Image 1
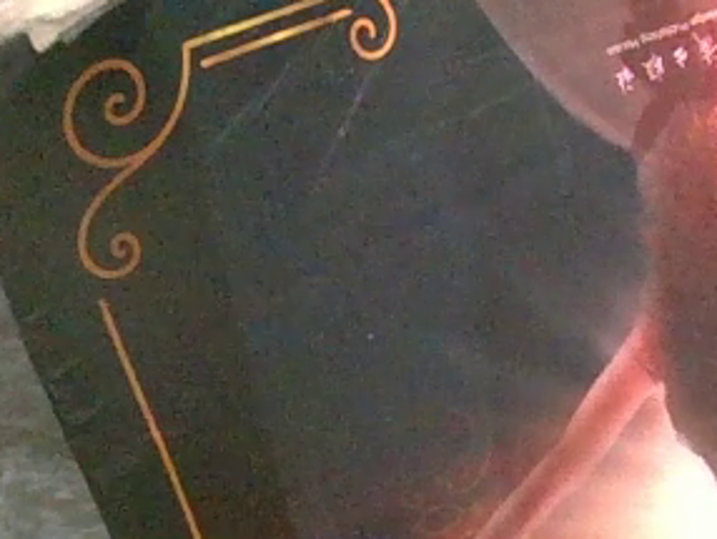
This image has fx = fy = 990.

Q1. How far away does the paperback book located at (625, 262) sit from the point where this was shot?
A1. 9.9 centimetres

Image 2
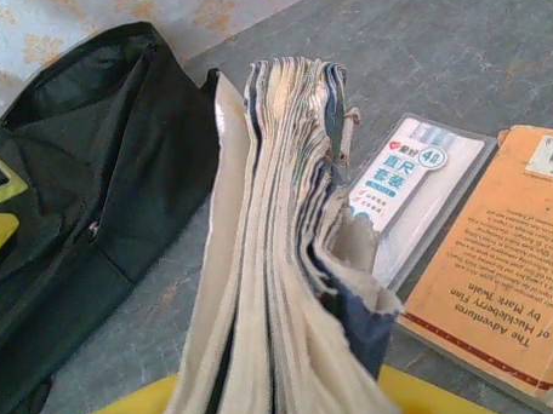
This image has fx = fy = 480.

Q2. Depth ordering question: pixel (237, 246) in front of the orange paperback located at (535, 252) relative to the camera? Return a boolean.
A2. true

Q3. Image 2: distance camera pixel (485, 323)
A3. 28.0 centimetres

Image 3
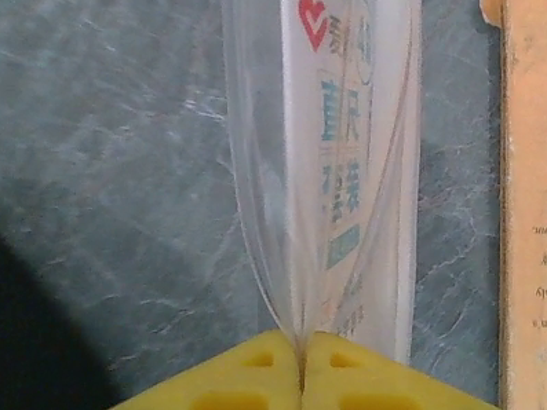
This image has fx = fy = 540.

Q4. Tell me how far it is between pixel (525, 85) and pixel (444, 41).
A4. 3.7 centimetres

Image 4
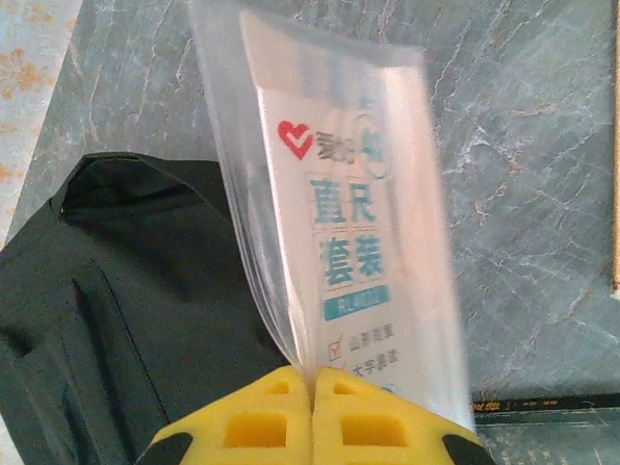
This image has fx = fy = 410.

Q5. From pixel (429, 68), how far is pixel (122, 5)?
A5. 29.4 centimetres

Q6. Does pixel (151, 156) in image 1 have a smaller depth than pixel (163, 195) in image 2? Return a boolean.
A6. true

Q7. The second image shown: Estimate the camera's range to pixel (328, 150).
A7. 8.7 centimetres

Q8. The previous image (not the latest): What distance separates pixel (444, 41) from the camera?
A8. 18.8 centimetres

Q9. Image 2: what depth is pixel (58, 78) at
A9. 58.7 centimetres

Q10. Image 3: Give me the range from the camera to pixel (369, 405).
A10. 7.4 centimetres

